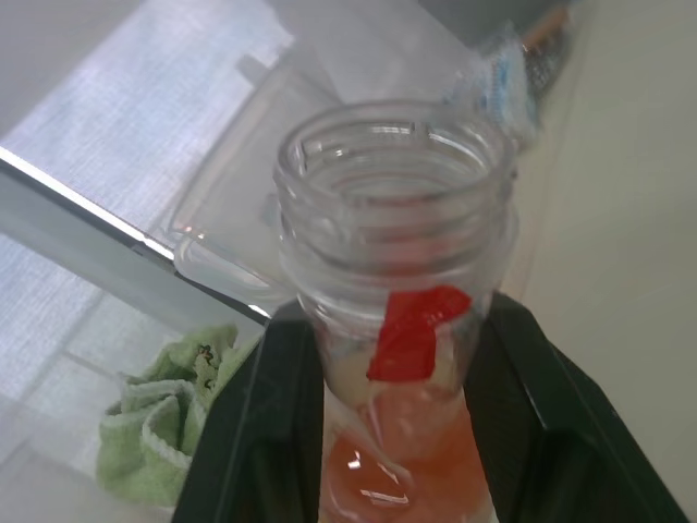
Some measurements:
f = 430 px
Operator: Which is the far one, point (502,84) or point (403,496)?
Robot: point (502,84)
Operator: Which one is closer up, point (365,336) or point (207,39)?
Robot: point (365,336)
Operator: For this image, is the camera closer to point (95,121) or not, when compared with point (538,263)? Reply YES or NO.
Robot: NO
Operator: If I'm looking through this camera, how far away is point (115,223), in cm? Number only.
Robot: 70
